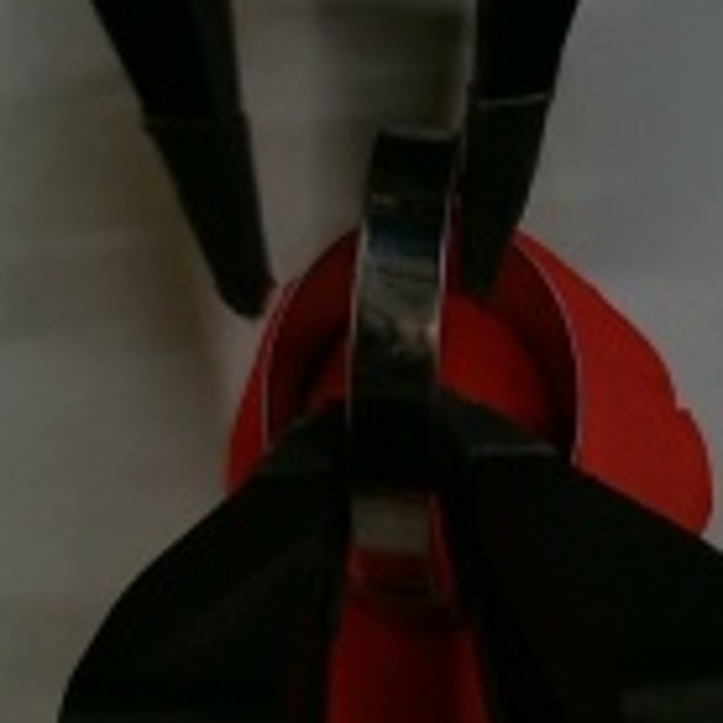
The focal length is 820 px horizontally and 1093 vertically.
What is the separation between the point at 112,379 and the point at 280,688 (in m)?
0.113

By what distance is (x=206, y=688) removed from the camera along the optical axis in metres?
0.075

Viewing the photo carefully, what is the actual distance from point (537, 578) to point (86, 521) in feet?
0.357

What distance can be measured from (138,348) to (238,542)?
0.288 feet

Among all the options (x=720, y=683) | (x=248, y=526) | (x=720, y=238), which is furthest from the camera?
(x=720, y=238)

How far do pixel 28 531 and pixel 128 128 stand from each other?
7.5cm

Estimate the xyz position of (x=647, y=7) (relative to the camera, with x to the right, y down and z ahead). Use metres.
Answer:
(0.065, -0.060, 0.188)

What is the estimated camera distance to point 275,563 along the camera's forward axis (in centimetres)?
9.5

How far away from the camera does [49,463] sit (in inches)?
6.82

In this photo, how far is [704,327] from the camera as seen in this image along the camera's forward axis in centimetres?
16.5

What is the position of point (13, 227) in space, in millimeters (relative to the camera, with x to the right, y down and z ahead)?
(-82, -24, 191)

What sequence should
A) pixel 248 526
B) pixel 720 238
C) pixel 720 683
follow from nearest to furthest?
pixel 720 683
pixel 248 526
pixel 720 238

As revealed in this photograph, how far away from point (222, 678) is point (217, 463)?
0.095m

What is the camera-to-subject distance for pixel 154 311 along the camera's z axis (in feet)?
0.592

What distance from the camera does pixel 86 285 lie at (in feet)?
0.606

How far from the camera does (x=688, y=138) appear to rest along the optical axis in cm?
17.7

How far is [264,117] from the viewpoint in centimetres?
19.2

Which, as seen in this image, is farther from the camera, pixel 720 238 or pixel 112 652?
pixel 720 238

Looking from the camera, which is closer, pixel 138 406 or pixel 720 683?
pixel 720 683

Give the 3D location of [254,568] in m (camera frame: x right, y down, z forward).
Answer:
(-0.012, 0.018, 0.094)

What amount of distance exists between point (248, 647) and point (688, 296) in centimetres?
12.0

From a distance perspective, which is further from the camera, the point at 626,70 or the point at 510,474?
the point at 626,70

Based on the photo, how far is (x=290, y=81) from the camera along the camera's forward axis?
0.194 m
